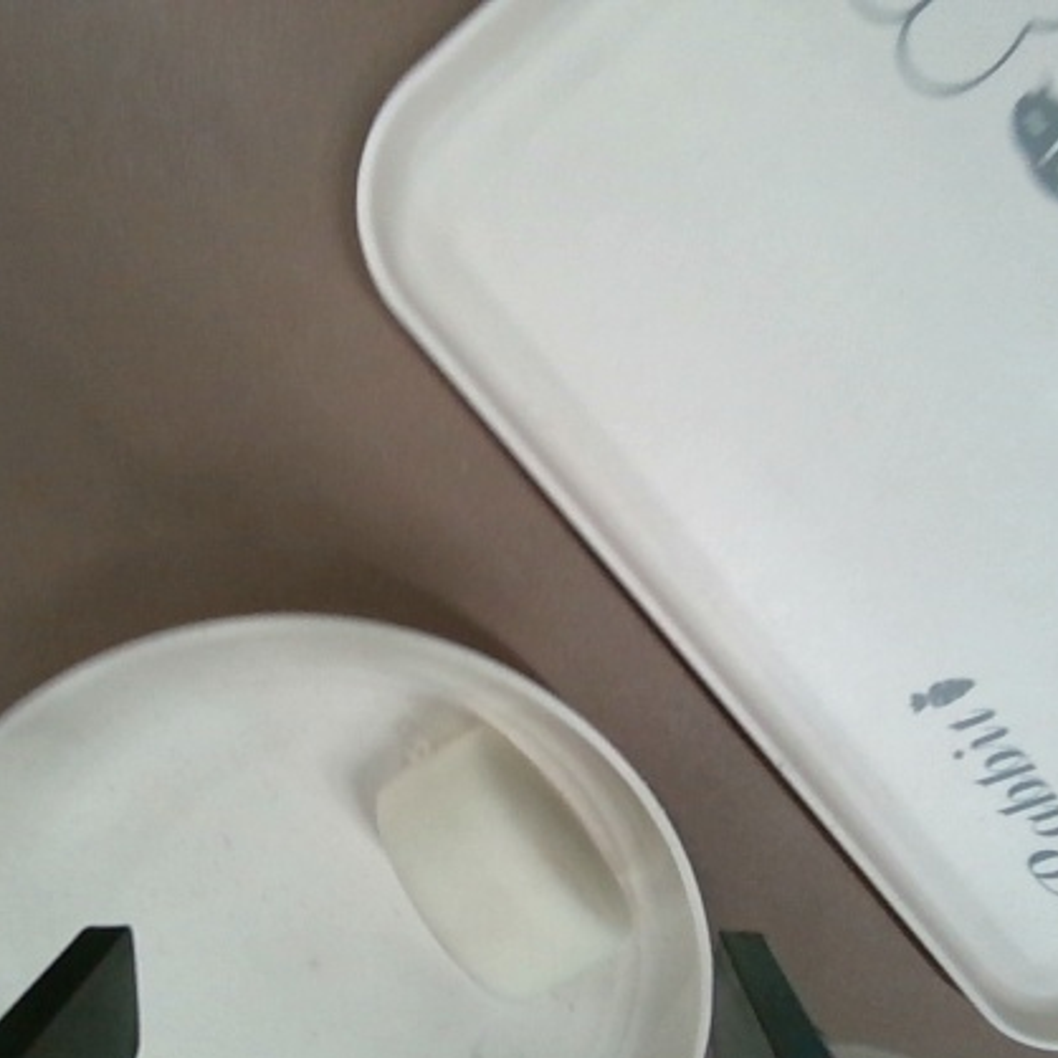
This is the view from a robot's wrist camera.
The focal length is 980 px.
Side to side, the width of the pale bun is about 4.4 centimetres.
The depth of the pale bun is 22.9 centimetres.
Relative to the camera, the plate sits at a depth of 24.7 centimetres.
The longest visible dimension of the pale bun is 6.2 centimetres.
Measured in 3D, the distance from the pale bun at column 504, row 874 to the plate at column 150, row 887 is 9.1 centimetres.
